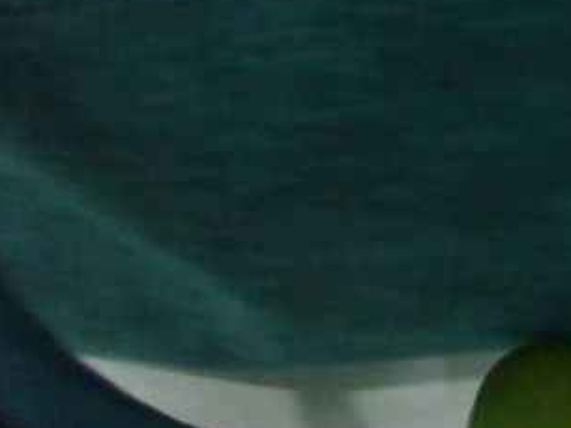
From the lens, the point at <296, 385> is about 10.9 in away.
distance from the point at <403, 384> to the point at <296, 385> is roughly 1.0 in
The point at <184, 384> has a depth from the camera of 11.0 in.
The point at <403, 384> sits 10.7 in from the camera.
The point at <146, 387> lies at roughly 11.0 in from the camera.
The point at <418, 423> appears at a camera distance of 10.5 in.
